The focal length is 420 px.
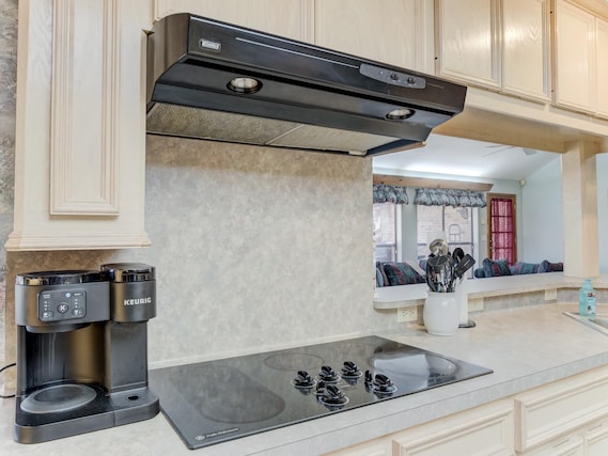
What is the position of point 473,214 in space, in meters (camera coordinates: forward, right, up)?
(8.85, 3.57, 0.29)

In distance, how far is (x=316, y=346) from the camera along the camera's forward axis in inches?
59.9

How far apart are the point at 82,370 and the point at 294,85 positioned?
2.89 ft

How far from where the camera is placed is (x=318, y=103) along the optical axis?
3.83 ft

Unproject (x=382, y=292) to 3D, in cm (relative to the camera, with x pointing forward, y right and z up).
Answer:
(203, 38, -31)

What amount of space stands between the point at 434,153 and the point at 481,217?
2.57m

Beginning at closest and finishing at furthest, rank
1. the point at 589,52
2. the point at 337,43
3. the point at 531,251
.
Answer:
the point at 337,43, the point at 589,52, the point at 531,251

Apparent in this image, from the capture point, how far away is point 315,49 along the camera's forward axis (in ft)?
3.36

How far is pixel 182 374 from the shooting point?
1.22 metres

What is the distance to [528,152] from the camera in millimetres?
6995

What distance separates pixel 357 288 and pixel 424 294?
16.7 inches

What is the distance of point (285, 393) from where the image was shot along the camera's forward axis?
3.53 feet

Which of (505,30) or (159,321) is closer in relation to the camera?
(159,321)

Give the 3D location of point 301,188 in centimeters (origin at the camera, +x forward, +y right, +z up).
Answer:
(159, -1, 15)

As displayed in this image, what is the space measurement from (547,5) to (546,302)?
1.54 m

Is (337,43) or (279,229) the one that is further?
(279,229)

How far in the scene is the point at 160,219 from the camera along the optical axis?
1.31 m

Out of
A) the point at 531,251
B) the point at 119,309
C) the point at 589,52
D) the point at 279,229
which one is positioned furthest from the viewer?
the point at 531,251

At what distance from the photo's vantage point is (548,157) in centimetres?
882

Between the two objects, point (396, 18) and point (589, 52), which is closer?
point (396, 18)

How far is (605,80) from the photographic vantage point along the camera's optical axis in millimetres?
2072

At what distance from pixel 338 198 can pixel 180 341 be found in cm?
79

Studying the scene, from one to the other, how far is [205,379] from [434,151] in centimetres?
657
